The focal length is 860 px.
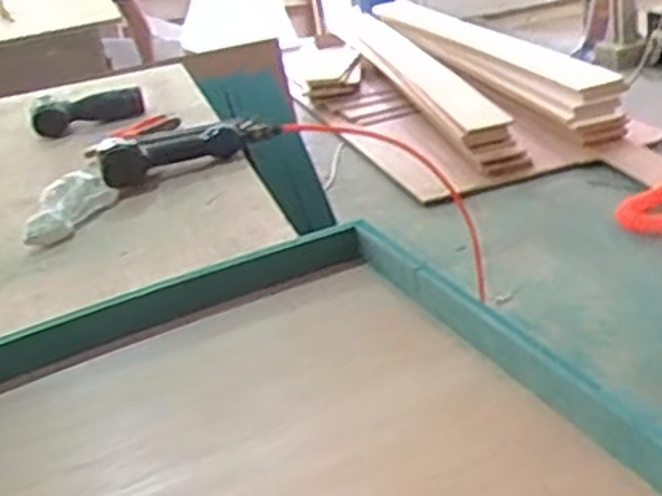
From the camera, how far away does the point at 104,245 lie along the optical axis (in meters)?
0.981

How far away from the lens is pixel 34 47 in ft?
8.371

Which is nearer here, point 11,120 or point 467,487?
point 467,487

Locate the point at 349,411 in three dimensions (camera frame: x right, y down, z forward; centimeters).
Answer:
(1.3, 11.3, 59.5)

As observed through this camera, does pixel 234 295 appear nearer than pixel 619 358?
Yes

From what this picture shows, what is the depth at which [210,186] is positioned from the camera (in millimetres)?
1110

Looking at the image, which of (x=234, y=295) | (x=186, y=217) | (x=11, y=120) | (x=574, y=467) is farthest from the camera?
(x=11, y=120)

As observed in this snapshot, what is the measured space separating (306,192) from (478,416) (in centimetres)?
71.2

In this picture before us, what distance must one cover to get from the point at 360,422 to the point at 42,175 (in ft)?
3.536

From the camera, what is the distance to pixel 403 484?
0.522 meters

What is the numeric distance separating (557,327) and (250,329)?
5.028 feet

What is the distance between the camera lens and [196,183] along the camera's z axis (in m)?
1.130

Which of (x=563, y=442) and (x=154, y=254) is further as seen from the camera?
(x=154, y=254)

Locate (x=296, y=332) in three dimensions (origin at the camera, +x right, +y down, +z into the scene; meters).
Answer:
(-0.027, 0.068, 0.697)

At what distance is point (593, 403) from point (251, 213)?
0.565 meters

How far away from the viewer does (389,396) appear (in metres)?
0.604

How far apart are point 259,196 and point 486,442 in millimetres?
566

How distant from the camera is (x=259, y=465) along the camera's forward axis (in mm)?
557

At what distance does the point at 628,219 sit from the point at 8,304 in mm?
2094

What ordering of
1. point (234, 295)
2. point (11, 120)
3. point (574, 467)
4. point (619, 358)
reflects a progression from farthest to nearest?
point (619, 358) > point (11, 120) > point (234, 295) > point (574, 467)

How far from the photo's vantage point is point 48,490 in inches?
22.28

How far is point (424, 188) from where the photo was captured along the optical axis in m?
2.881

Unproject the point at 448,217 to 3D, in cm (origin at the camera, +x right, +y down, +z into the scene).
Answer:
(38.4, -9.8, 279.6)
